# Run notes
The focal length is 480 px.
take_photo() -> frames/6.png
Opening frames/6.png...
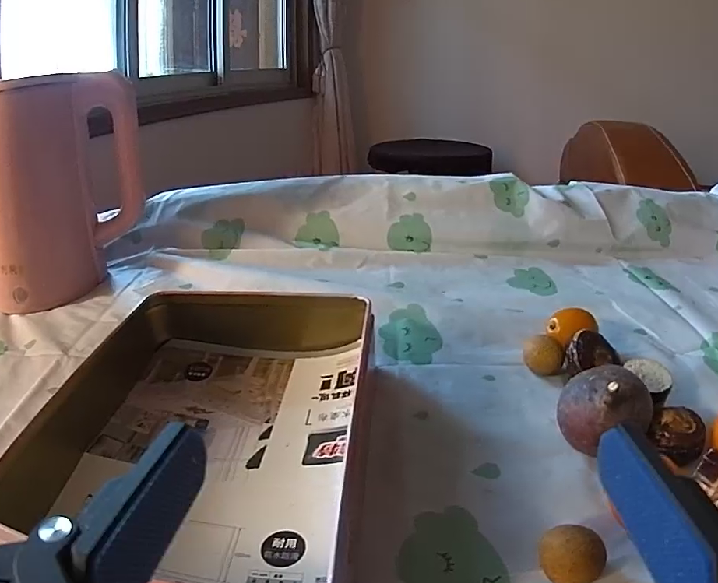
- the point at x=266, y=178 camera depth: 209 cm.
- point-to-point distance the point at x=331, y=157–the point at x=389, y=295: 218 cm.
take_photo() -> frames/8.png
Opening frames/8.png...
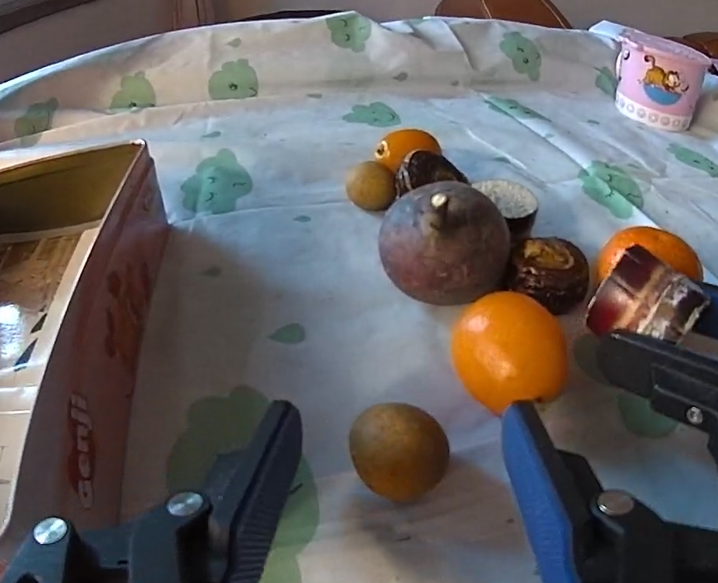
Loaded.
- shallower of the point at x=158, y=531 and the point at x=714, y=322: The point at x=158, y=531.
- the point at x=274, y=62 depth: 39 cm.
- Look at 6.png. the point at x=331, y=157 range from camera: 243 cm.
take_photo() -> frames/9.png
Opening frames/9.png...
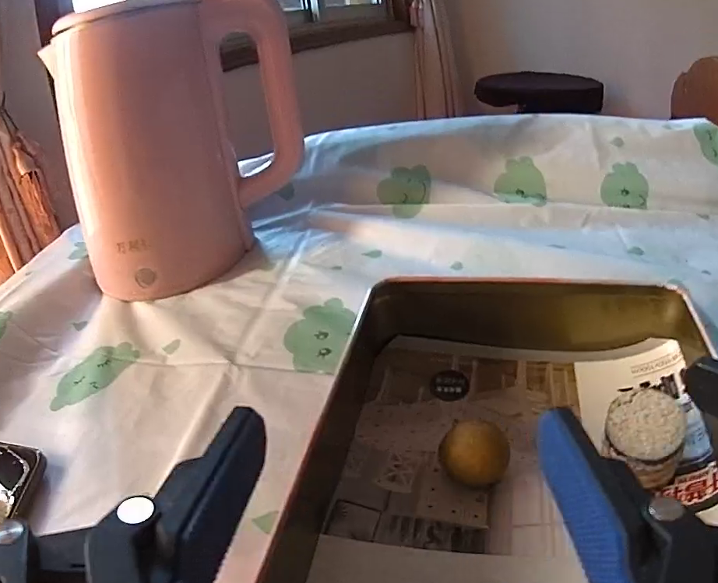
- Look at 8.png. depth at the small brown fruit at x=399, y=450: 11 cm.
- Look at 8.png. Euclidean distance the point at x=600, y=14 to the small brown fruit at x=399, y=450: 277 cm.
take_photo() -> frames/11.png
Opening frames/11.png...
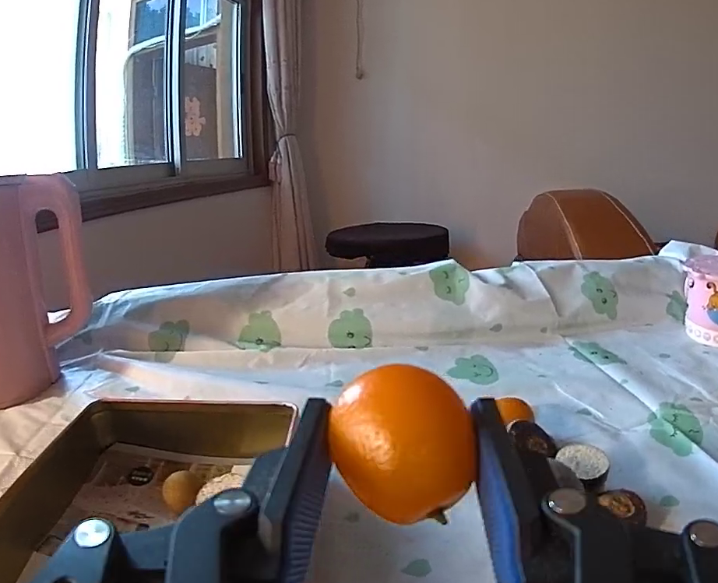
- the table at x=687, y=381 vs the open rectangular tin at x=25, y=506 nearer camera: The open rectangular tin.
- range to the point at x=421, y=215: 263 cm.
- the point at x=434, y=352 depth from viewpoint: 45 cm.
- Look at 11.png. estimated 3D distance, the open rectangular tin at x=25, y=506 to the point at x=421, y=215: 255 cm.
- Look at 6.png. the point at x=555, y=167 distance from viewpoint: 238 cm.
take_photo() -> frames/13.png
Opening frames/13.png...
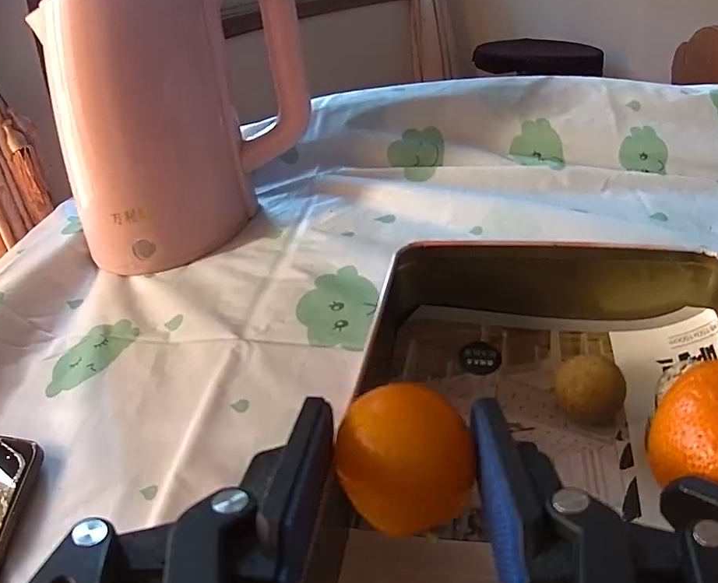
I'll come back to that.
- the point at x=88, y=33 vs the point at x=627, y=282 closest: The point at x=627, y=282.
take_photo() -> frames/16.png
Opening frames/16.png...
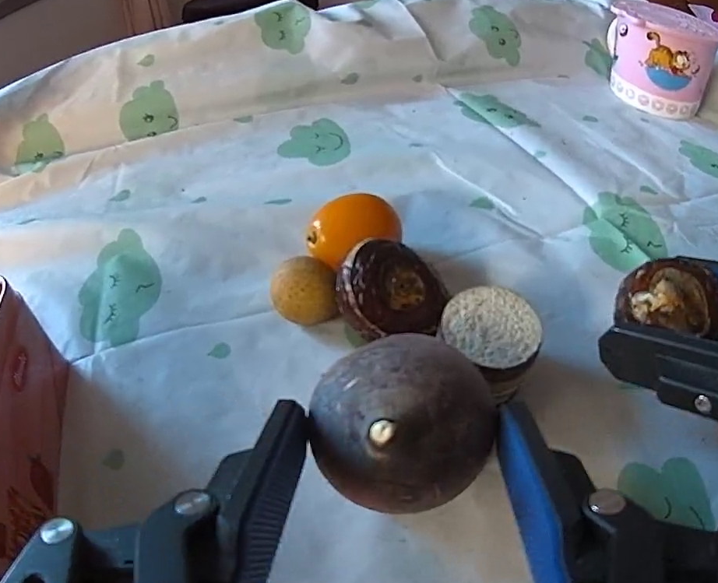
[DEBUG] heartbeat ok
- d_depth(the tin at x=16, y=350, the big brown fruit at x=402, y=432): 4 cm.
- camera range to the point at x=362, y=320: 16 cm.
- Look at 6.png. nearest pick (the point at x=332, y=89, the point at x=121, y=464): The point at x=121, y=464.
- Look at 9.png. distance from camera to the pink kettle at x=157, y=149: 29 cm.
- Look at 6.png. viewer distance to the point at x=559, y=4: 201 cm.
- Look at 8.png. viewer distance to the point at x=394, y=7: 216 cm.
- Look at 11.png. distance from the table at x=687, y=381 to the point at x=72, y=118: 168 cm.
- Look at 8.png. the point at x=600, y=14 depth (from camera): 202 cm.
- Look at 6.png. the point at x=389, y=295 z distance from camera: 37 cm.
